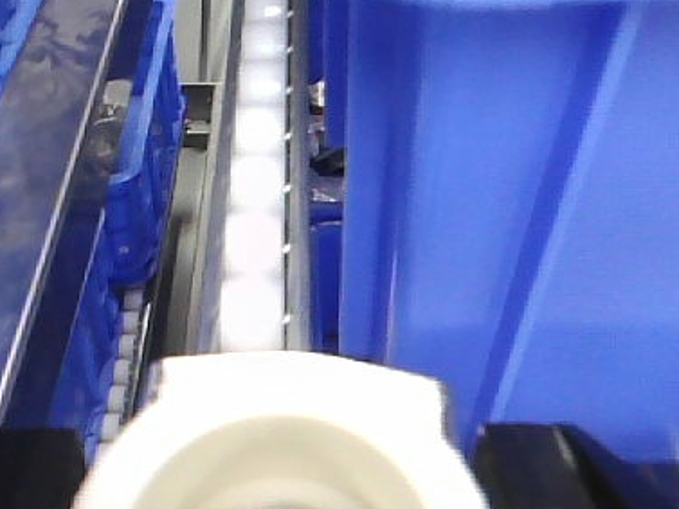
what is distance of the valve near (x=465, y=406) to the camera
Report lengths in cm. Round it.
Valve not visible.
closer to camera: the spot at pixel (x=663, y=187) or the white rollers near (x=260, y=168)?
The spot at pixel (x=663, y=187).
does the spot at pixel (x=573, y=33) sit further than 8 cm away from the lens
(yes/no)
Yes.
